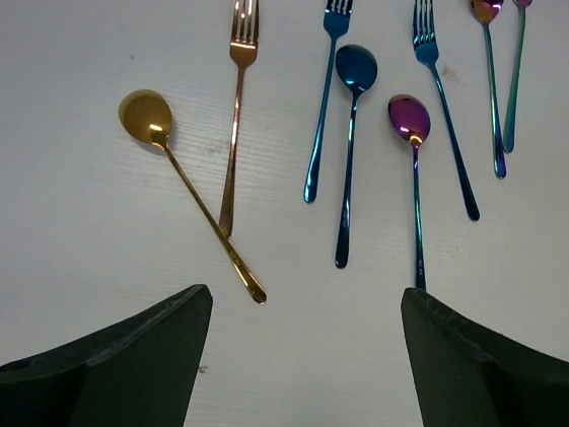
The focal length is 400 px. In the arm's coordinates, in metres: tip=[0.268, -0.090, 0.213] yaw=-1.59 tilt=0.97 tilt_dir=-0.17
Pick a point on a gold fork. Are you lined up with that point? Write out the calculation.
Gold fork: at (244, 43)
Going straight down, the gripper lands at: (266, 285)
Gap right in the picture ≈ -0.022 m
Gap up in the picture ≈ 0.210 m
Picture right, in the arm's axes = (cos(yaw), sin(yaw)) = (cos(-1.59), sin(-1.59)) = (-0.019, -1.000)
Picture up, in the arm's axes = (-sin(yaw), cos(yaw)) = (1.000, -0.019)
Move = gap right × picture right + gap up × picture up = -0.022 × (-0.019, -1.000) + 0.210 × (1.000, -0.019) = (0.210, 0.018) m
Goal = tip + move = (0.268, -0.090) + (0.210, 0.018) = (0.478, -0.072) m
Length of the move = √(0.210² + 0.018²) = 0.211 m
Lined up (within 0.02 m)? 0.211 ≥ 0.02, so no
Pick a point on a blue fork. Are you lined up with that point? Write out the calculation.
Blue fork: at (335, 19)
Going straight down, the gripper lands at: (266, 285)
Gap right in the picture ≈ 0.058 m
Gap up in the picture ≈ 0.242 m
Picture right, in the arm's axes = (cos(yaw), sin(yaw)) = (cos(-1.59), sin(-1.59)) = (-0.019, -1.000)
Picture up, in the arm's axes = (-sin(yaw), cos(yaw)) = (1.000, -0.019)
Move = gap right × picture right + gap up × picture up = 0.058 × (-0.019, -1.000) + 0.242 × (1.000, -0.019) = (0.241, -0.063) m
Goal = tip + move = (0.268, -0.090) + (0.241, -0.063) = (0.509, -0.153) m
Length of the move = √(0.241² + (-0.063)²) = 0.249 m
Lined up (within 0.02 m)? 0.249 ≥ 0.02, so no
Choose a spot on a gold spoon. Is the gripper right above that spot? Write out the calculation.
Gold spoon: at (145, 112)
Going straight down, the gripper lands at: (266, 285)
Gap right in the picture ≈ -0.101 m
Gap up in the picture ≈ 0.140 m
Picture right, in the arm's axes = (cos(yaw), sin(yaw)) = (cos(-1.59), sin(-1.59)) = (-0.019, -1.000)
Picture up, in the arm's axes = (-sin(yaw), cos(yaw)) = (1.000, -0.019)
Move = gap right × picture right + gap up × picture up = -0.101 × (-0.019, -1.000) + 0.140 × (1.000, -0.019) = (0.142, 0.098) m
Goal = tip + move = (0.268, -0.090) + (0.142, 0.098) = (0.410, 0.008) m
Length of the move = √(0.142² + 0.098²) = 0.173 m
Lined up (within 0.02 m)? 0.173 ≥ 0.02, so no
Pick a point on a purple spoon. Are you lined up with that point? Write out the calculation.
Purple spoon: at (409, 116)
Going straight down, the gripper lands at: (266, 285)
Gap right in the picture ≈ 0.124 m
Gap up in the picture ≈ 0.151 m
Picture right, in the arm's axes = (cos(yaw), sin(yaw)) = (cos(-1.59), sin(-1.59)) = (-0.019, -1.000)
Picture up, in the arm's axes = (-sin(yaw), cos(yaw)) = (1.000, -0.019)
Move = gap right × picture right + gap up × picture up = 0.124 × (-0.019, -1.000) + 0.151 × (1.000, -0.019) = (0.149, -0.127) m
Goal = tip + move = (0.268, -0.090) + (0.149, -0.127) = (0.417, -0.217) m
Length of the move = √(0.149² + (-0.127)²) = 0.196 m
Lined up (within 0.02 m)? 0.196 ≥ 0.02, so no
